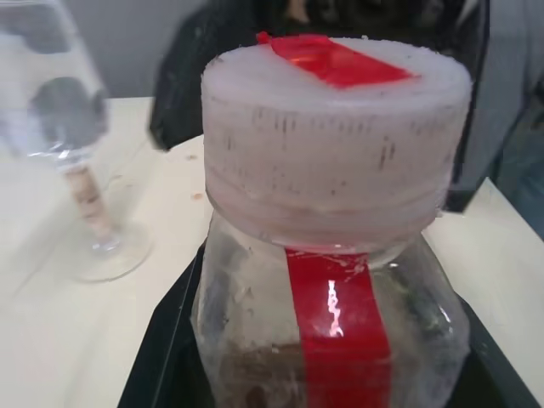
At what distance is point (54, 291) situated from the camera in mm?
246

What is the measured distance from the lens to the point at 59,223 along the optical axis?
31.1cm

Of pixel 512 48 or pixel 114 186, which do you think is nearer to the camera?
pixel 512 48

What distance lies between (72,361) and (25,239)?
15.3 cm

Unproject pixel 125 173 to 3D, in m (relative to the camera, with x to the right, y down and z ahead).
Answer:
(-0.165, -0.034, 0.376)

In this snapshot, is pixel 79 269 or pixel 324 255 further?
pixel 79 269

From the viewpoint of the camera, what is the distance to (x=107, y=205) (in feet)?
1.082

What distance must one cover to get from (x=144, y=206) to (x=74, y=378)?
16.4 centimetres

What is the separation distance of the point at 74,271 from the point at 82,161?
0.319 feet

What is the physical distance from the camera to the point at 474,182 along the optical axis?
0.196ft

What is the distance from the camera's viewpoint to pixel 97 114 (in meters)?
0.207

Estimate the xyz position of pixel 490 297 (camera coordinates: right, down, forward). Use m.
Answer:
(0.142, 0.062, 0.220)

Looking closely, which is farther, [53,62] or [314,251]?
[53,62]

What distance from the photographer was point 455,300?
0.213ft

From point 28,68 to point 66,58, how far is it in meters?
0.022

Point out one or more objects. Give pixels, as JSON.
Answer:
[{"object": "wine glass", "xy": [84, 199]}, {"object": "white cap", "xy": [335, 144]}]

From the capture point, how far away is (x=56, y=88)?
19.1 centimetres

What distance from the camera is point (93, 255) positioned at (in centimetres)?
27.4
